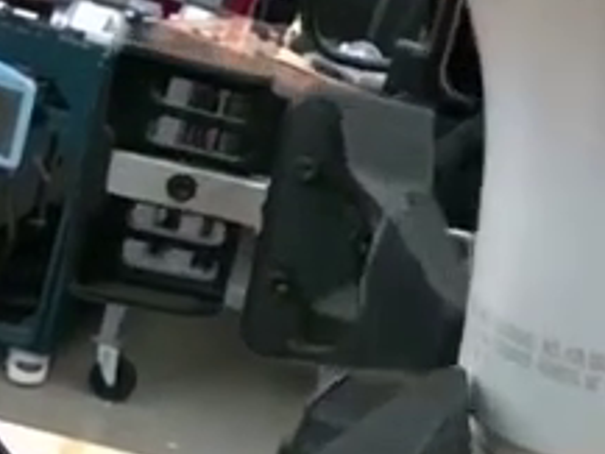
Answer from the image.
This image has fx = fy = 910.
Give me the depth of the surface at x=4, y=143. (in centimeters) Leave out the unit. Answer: 226.5
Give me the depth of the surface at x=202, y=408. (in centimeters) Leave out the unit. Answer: 244.5
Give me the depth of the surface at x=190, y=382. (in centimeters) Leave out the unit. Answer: 256.2
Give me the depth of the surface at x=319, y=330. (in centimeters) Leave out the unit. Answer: 20.1
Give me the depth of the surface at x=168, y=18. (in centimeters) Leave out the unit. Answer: 260.5
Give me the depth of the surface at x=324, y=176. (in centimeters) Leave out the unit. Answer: 20.3
